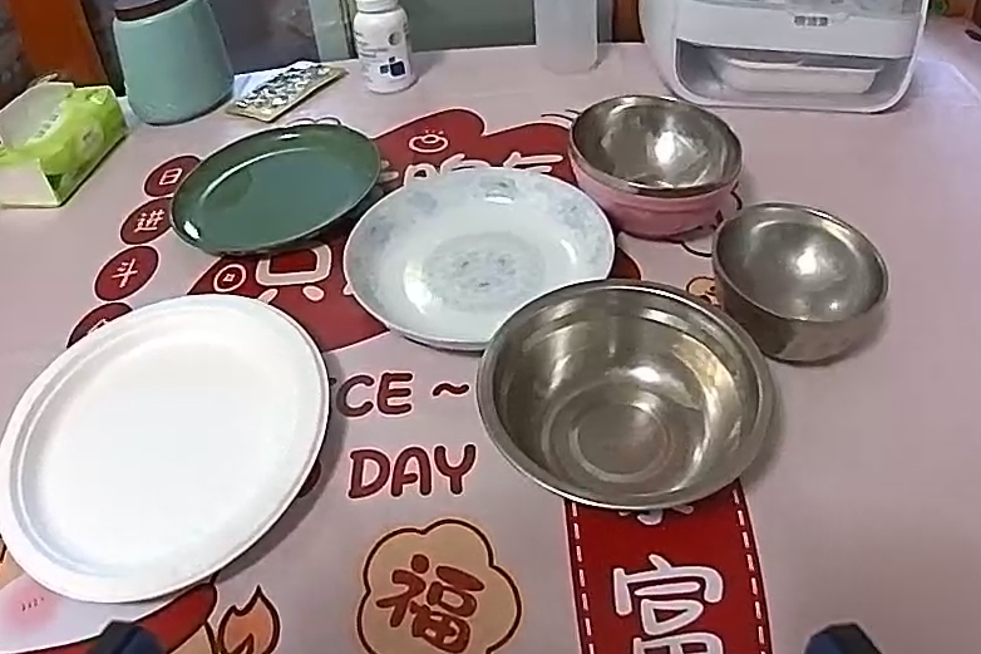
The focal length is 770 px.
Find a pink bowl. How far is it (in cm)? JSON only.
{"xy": [654, 158], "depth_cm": 52.9}
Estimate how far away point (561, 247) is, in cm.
51.7
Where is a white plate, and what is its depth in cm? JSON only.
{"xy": [161, 447], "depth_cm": 44.3}
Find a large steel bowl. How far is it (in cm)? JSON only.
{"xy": [626, 393], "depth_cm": 43.8}
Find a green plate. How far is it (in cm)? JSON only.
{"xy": [276, 188], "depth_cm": 59.9}
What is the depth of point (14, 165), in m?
0.61
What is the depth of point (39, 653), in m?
0.36
